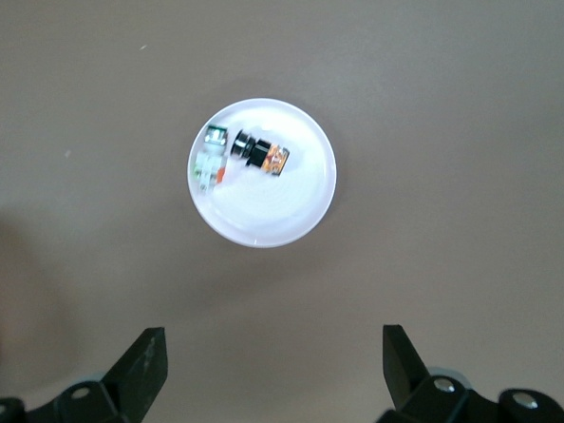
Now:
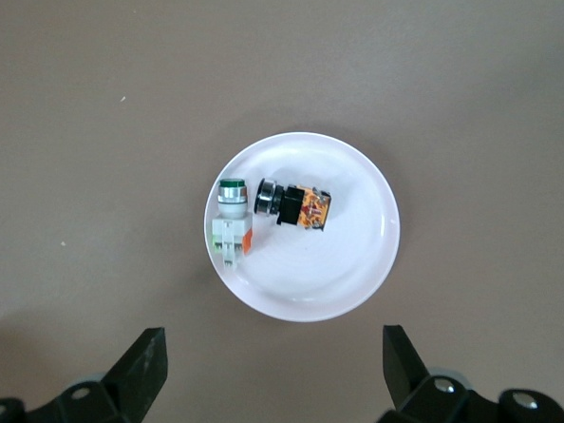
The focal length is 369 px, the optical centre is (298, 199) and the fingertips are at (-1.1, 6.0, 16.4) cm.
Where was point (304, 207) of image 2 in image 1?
[268, 155]
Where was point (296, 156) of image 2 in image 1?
[269, 119]
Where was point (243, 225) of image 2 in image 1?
[220, 161]
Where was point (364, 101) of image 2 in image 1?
[326, 88]
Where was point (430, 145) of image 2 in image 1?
[368, 130]
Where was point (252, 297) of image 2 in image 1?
[215, 220]
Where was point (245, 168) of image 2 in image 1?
[229, 120]
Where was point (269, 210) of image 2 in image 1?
[241, 154]
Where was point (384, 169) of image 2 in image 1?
[331, 140]
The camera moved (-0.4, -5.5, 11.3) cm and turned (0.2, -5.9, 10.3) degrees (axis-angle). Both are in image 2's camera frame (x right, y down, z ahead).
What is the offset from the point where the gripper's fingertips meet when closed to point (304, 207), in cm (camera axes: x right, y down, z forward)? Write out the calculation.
Match in image 1: (268, 155)
Lens distortion: small
Corrected for the turn = (268, 155) rotated by (-0.2, 5.9, -10.3) degrees = (299, 159)
Disparity in y = 159 - 207 = -48 px
Pixels from centre = 159 - 199 = -40 px
Depth = (focal length * move down - pixels from centre * move ahead) / disparity = (369 * (-5.5) - (-40) * 11.3) / (-48) = (-2029.5 - (-452)) / (-48) = -1577.5 / (-48) = 32.9 cm
Right of the camera = (x - centre x) * depth / focal length = (304 - 298) * 32.9 / 369 = 0.5 cm
Down from the camera = (y - centre y) * depth / focal length = (207 - 199) * 32.9 / 369 = 0.7 cm
From the fingertips = (right, down, depth) - fingertips = (0.5, 0.7, 32.9) - (-1.1, 6.0, 16.4) = (1.6, -5.3, 16.5) cm
Would the fingertips close on that exact spot? no
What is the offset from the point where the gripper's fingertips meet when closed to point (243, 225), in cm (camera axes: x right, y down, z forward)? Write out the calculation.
Match in image 1: (220, 161)
Lens distortion: small
Corrected for the turn = (220, 161) rotated by (-0.2, 5.9, -10.3) degrees = (254, 174)
Disparity in y = 174 - 225 = -51 px
Pixels from centre = 174 - 199 = -25 px
Depth = (focal length * move down - pixels from centre * move ahead) / disparity = (369 * (-5.5) - (-25) * 11.3) / (-51) = (-2029.5 - (-282.5)) / (-51) = -1747 / (-51) = 34.3 cm
Right of the camera = (x - centre x) * depth / focal length = (243 - 298) * 34.3 / 369 = -5.1 cm
Down from the camera = (y - centre y) * depth / focal length = (225 - 199) * 34.3 / 369 = 2.4 cm
From the fingertips = (right, down, depth) - fingertips = (-5.1, 2.4, 34.3) - (-1.1, 6.0, 16.4) = (-4.0, -3.6, 17.9) cm
Would the fingertips close on that exact spot? no
